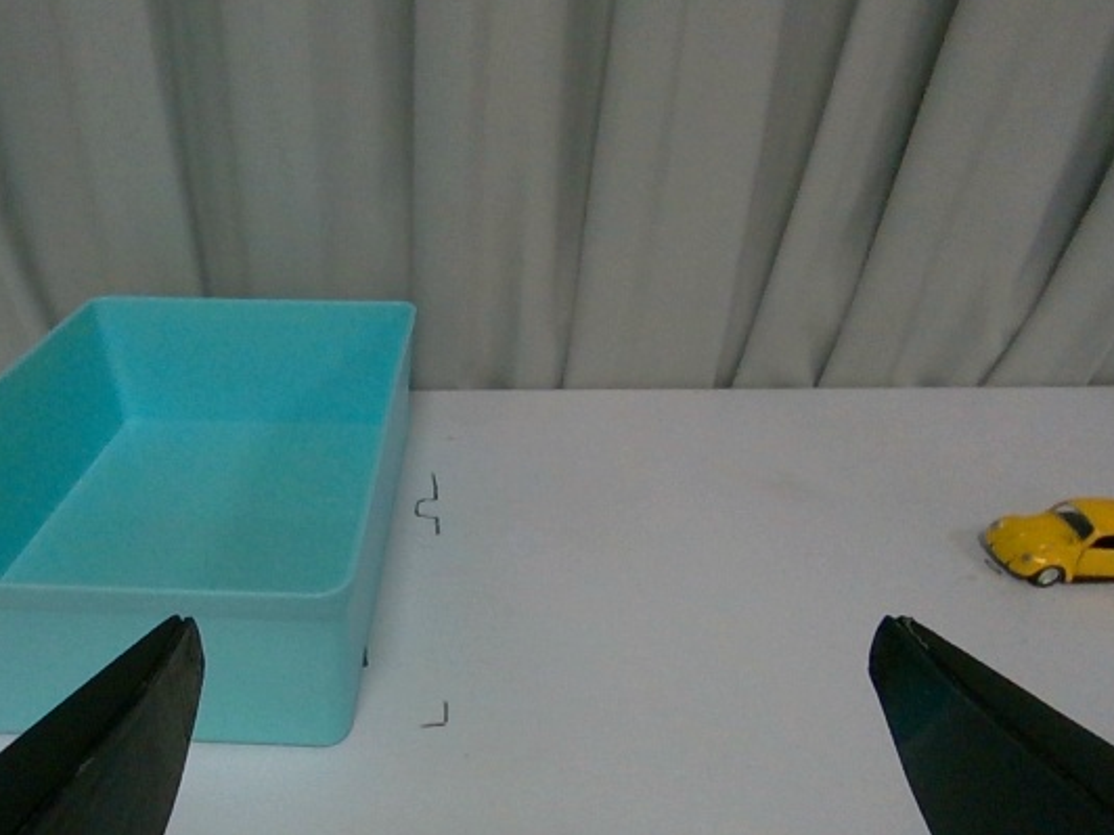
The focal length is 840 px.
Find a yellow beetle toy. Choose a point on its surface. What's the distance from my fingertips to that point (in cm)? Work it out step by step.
Where the fingertips would meet: pixel (522, 623), depth ≈ 10.2 cm
Yellow beetle toy: pixel (1060, 540), depth ≈ 47.3 cm
Forward = object depth - fingertip depth = 47.3 - 10.2 = 37.1 cm
Right of the fingertips ≈ 34.0 cm
Down from the fingertips ≈ 3.2 cm
Total distance = sqrt(forward^2 + right^2 + down^2) = sqrt(37.1^2 + 34.0^2 + 3.2^2) = 50.4 cm
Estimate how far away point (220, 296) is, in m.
0.613
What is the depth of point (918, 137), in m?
0.558
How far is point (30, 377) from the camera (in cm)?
51.5
